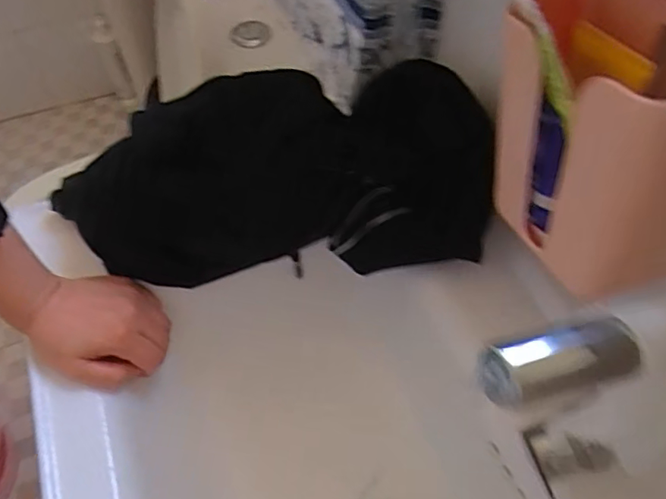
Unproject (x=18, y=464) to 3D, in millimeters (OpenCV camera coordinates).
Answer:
(-674, 461, 1146)

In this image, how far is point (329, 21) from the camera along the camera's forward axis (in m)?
0.622

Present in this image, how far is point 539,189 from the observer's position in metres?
0.365

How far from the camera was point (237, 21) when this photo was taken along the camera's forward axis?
967 mm

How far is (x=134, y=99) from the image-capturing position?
72.85 inches

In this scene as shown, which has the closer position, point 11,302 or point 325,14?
point 11,302

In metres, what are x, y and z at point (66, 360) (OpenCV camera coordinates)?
(-0.218, 0.091, 0.437)

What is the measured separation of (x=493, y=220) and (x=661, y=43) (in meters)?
0.177

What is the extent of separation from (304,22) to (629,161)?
0.505m

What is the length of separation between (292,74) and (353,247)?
18.2cm

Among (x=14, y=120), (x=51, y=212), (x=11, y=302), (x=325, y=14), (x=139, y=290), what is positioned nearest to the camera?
(x=11, y=302)

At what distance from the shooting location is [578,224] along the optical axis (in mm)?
360

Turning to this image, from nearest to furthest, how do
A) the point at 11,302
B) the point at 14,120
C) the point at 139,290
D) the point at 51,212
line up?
the point at 11,302 < the point at 139,290 < the point at 51,212 < the point at 14,120

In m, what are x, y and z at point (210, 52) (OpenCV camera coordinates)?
(-0.231, -0.371, 1.007)

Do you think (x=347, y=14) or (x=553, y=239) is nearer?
(x=553, y=239)

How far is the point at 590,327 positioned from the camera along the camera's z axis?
0.211 m

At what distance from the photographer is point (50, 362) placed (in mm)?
443

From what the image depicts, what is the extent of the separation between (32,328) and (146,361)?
93 millimetres

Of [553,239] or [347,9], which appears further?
[347,9]

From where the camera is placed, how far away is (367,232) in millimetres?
497

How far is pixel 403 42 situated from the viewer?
57.9 centimetres

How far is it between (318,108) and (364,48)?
0.428 feet

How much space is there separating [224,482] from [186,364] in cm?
12.9
